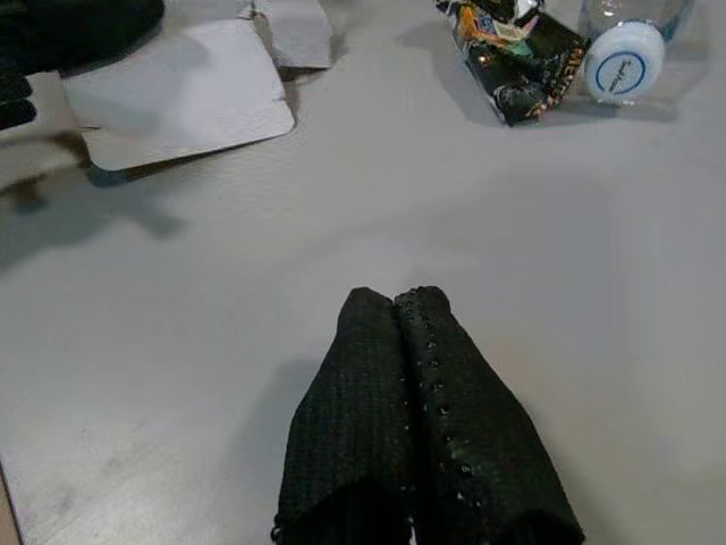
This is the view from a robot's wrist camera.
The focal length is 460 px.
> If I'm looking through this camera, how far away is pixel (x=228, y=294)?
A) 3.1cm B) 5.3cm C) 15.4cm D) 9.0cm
C
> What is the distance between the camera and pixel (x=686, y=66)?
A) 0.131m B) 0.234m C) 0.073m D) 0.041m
B
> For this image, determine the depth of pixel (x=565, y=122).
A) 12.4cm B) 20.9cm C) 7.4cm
B
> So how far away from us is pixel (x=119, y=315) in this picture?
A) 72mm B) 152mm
B
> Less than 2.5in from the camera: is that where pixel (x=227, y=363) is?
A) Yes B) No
B
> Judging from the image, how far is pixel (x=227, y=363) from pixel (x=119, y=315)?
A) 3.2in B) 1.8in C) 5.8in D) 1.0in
B
